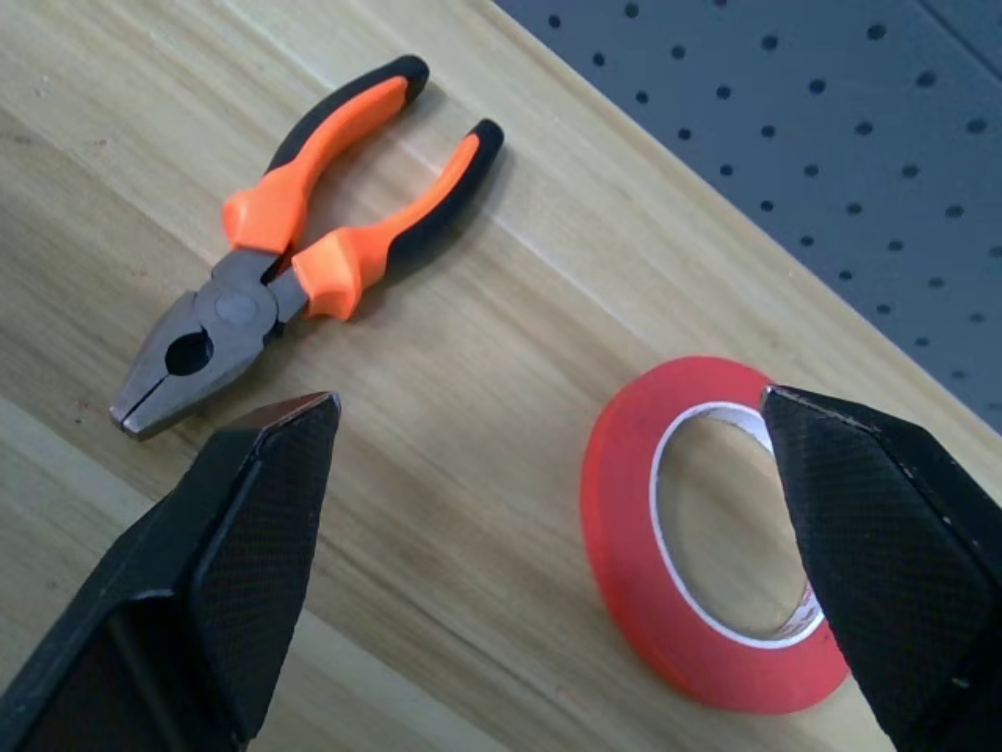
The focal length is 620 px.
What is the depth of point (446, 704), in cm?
15.5
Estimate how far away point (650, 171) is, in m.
0.273
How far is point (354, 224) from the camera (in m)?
0.197
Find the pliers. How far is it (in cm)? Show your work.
Position in the image: (213, 332)
Edge pixels: (231, 199), (348, 316)
Apparent size = sqrt((348 - 231)**2 + (316 - 199)**2) = 165 px
Actual size ~ 4.3 cm
Distance = focal length * actual size / apparent size = 620 * 4.3 / 165 = 16.2 cm
